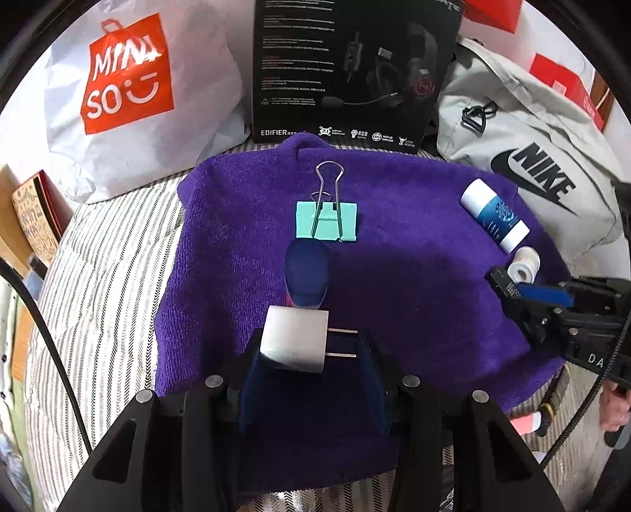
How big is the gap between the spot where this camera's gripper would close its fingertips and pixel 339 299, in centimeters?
2.8

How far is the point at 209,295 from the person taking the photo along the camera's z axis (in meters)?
0.12

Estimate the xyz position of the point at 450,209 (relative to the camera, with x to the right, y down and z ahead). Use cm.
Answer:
(13.5, -6.2, 20.2)

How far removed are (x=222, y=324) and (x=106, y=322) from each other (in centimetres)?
9.8

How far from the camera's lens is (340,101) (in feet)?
0.68

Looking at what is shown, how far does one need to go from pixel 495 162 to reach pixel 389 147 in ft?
0.46

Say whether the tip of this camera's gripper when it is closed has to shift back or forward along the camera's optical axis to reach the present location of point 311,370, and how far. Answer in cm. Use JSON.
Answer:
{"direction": "back", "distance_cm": 2.8}

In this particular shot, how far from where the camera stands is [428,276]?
15.8 cm

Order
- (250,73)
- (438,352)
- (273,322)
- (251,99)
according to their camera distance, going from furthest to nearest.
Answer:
1. (251,99)
2. (250,73)
3. (438,352)
4. (273,322)

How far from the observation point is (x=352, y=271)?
15.4cm

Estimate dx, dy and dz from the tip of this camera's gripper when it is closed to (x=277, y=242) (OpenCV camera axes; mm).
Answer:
(-23, -55, 29)

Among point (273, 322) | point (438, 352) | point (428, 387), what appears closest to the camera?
point (428, 387)

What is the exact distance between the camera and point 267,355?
99mm

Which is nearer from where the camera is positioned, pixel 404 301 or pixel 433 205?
pixel 404 301

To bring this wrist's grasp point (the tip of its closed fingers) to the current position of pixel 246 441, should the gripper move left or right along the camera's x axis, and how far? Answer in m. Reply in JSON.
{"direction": "left", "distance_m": 0.032}

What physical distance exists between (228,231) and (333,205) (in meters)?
0.07

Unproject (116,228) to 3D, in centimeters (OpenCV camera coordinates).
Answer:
(-17.8, -4.1, 16.4)

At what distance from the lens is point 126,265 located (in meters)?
0.15

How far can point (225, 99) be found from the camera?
6.85 inches

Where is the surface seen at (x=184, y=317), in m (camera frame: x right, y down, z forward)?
(-0.058, 0.020, 0.098)

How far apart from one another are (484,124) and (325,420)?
1.103 feet

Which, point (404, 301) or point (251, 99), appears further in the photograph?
point (251, 99)

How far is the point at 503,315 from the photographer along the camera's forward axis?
0.475 feet

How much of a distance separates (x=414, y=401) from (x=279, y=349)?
2.31 inches

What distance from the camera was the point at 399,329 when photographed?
0.14 meters

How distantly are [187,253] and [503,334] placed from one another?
219 millimetres
